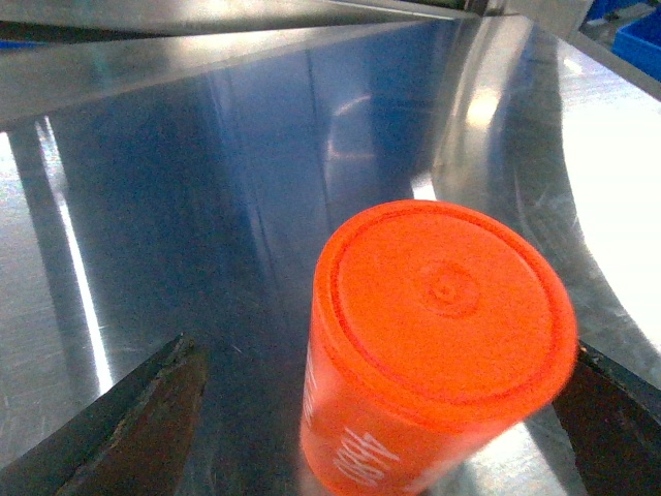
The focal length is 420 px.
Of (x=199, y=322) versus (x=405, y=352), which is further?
(x=199, y=322)

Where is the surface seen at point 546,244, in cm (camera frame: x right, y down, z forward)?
(10.3, -0.6, 20.4)

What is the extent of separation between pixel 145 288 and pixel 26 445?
0.210 feet

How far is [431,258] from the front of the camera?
2.99 inches

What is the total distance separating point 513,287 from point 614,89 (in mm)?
334

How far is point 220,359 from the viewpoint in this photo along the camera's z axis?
14.7 centimetres

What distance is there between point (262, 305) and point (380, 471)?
97 millimetres

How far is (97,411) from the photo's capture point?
71 mm

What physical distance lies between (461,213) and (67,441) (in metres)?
0.079

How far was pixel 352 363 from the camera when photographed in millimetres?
65

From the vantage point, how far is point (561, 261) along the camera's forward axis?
198 mm

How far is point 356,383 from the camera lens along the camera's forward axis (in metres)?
0.066

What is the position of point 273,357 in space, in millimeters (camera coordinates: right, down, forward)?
(-25, 38, 157)

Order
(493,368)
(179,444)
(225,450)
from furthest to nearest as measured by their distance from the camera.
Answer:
(225,450) → (179,444) → (493,368)

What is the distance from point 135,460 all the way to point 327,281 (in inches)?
1.78

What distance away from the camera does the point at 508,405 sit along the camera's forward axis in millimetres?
63

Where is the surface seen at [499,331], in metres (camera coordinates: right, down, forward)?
(0.027, 0.013, 0.069)

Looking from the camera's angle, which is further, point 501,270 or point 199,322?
point 199,322

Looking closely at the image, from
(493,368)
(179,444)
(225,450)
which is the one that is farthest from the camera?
(225,450)

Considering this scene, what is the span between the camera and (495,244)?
78 millimetres

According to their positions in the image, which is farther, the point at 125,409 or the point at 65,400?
the point at 65,400

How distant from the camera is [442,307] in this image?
0.071m
